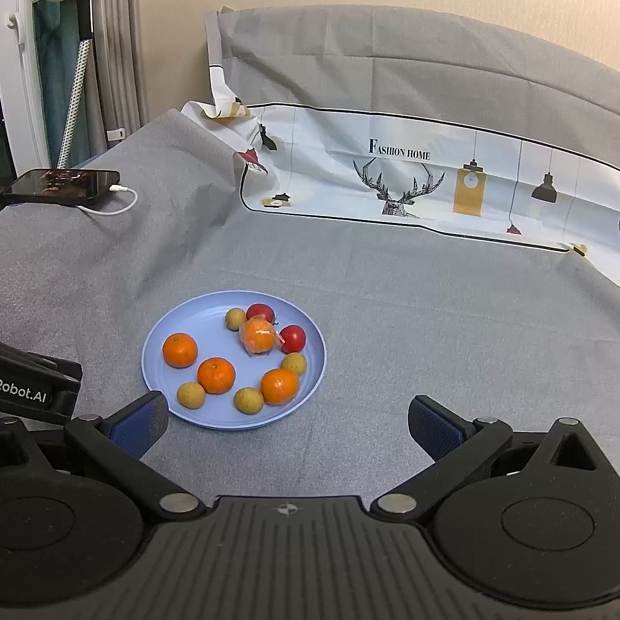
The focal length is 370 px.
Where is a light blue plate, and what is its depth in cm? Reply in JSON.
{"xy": [164, 332], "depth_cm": 41.9}
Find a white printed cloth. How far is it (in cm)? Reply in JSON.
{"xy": [465, 180], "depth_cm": 66.6}
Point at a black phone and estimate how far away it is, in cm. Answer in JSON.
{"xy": [63, 181], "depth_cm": 39.6}
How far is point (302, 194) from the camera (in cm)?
75.4
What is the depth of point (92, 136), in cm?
84.8
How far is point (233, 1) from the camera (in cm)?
73.1
